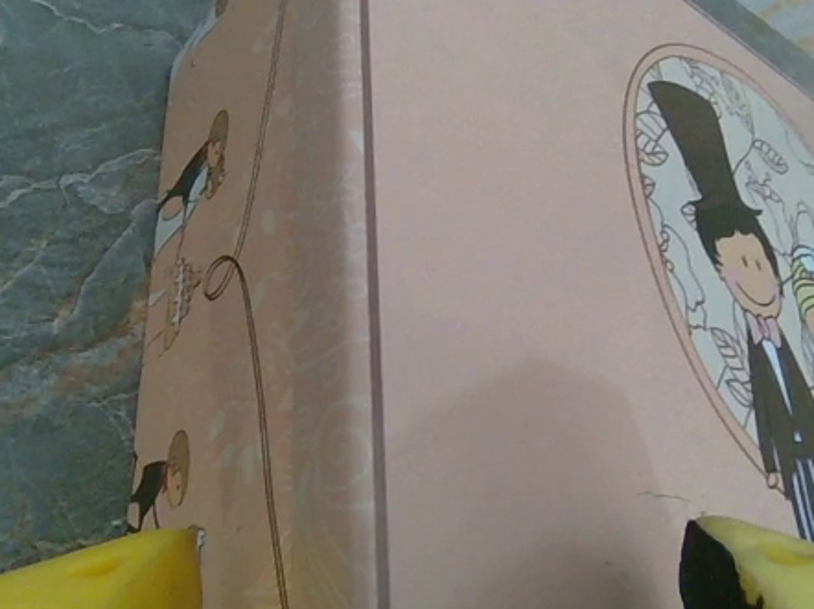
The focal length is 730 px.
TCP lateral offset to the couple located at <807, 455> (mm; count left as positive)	-69
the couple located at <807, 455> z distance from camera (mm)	137
